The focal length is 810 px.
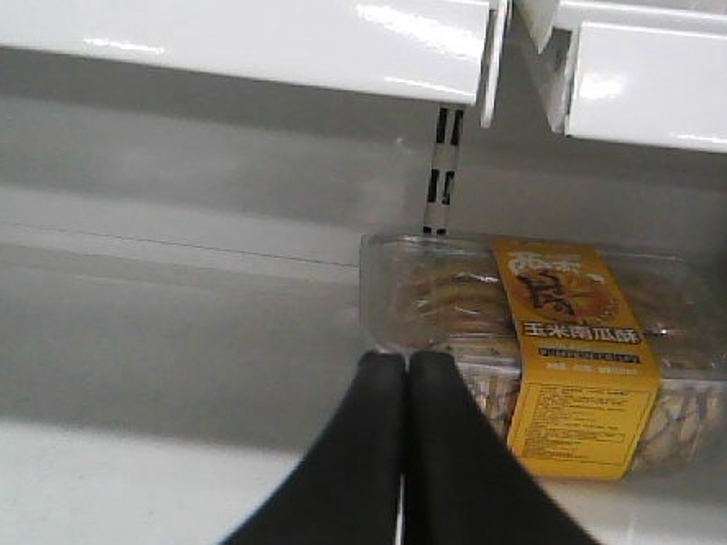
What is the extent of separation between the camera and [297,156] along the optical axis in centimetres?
61.9

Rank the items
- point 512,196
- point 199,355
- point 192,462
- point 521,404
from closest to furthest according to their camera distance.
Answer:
1. point 521,404
2. point 192,462
3. point 199,355
4. point 512,196

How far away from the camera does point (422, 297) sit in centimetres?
48.7

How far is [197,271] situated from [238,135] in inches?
4.71

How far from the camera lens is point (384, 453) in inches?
3.48

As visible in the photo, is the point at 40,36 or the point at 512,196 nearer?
the point at 40,36

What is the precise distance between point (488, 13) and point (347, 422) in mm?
153

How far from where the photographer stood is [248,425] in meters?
0.51

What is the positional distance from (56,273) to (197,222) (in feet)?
0.37

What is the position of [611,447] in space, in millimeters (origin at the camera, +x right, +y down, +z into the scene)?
(138, 97, 455)

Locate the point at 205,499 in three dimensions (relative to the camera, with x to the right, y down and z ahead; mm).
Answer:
(-84, 122, 455)

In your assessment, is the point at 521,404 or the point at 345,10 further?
the point at 521,404

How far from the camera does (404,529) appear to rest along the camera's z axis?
0.10 m

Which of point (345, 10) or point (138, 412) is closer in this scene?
point (345, 10)

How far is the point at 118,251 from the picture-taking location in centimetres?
66.9

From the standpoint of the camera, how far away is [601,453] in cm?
45.8

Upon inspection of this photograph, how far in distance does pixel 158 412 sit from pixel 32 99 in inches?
10.68

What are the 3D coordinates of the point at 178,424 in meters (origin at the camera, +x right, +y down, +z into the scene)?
(-0.111, 0.091, 0.507)

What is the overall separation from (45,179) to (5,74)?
84 millimetres

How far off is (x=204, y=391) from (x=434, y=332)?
16.8 centimetres

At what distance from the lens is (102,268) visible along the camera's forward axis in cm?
65.7

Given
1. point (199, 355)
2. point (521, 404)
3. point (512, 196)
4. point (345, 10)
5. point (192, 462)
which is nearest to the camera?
point (345, 10)

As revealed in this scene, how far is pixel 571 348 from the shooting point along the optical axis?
435 millimetres
